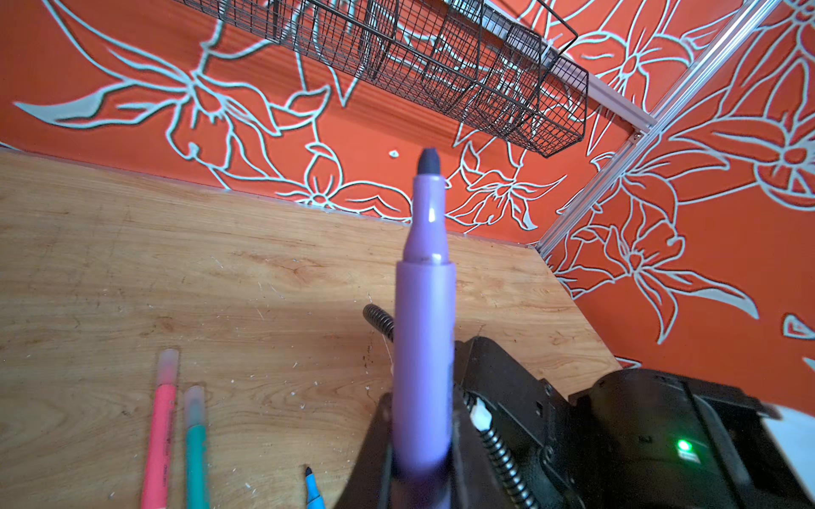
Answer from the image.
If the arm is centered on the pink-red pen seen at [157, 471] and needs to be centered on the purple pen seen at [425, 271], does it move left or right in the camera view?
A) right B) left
A

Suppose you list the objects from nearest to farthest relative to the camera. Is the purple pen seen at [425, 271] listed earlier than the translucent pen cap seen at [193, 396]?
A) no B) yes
B

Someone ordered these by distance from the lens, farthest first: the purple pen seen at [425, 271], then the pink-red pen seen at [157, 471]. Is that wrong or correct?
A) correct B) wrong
B

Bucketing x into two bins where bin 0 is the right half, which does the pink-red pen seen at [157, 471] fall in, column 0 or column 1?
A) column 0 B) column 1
B

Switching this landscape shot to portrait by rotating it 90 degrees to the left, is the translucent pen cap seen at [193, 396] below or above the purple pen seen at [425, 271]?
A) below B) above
A

